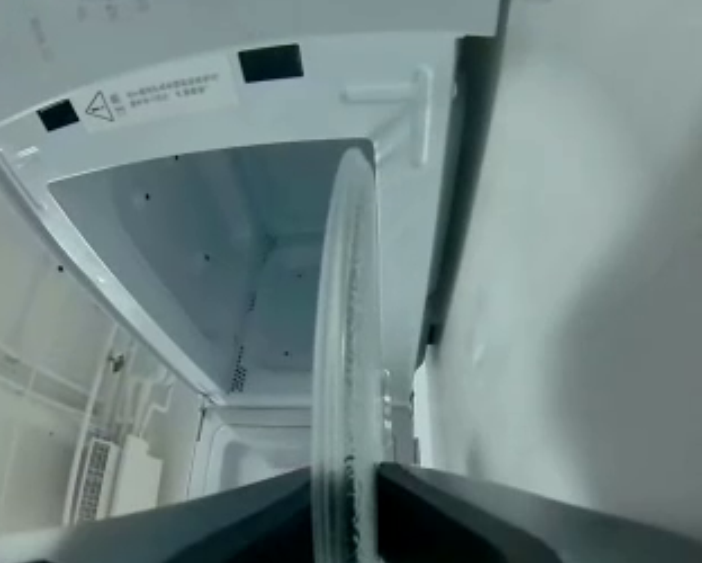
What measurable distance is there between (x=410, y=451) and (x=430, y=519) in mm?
268

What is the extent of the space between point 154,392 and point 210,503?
133.29 inches

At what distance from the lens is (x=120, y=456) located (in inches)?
91.96

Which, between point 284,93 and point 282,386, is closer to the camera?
point 284,93

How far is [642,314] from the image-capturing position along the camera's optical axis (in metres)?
0.061

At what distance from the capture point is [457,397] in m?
0.227

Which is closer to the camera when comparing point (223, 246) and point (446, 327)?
point (446, 327)

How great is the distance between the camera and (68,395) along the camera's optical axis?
2351 millimetres

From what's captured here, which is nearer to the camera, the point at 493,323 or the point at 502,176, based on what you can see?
the point at 502,176

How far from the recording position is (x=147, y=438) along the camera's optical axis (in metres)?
2.658

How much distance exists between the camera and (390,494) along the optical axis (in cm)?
9.0

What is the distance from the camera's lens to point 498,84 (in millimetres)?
123

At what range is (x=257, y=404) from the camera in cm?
36.0

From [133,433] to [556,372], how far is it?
131.85 inches

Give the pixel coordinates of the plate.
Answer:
(345, 417)

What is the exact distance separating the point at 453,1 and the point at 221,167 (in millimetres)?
373

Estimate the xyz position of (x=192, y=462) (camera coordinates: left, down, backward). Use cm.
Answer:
(17.6, 19.5, -32.5)

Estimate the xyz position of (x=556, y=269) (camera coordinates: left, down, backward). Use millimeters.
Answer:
(-66, -5, -99)
